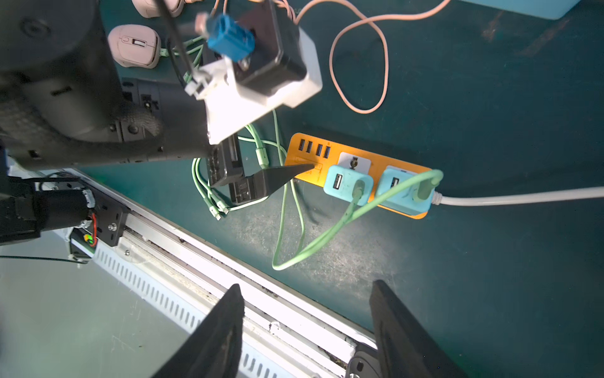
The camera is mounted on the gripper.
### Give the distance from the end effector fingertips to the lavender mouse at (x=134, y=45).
about 44.2 cm

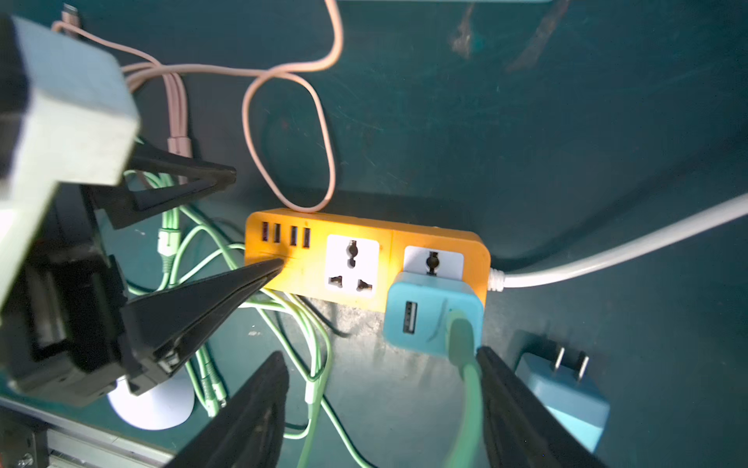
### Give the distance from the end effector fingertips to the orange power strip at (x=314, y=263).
about 8.9 cm

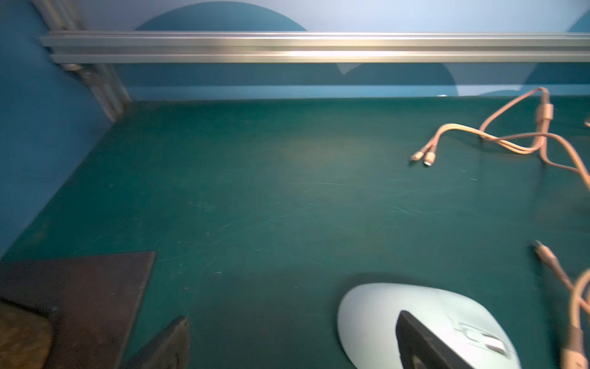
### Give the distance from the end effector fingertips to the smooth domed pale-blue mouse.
about 7.3 cm

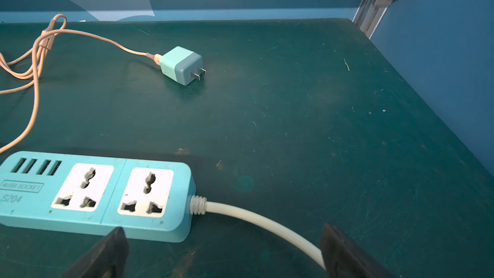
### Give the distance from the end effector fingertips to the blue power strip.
about 11.9 cm

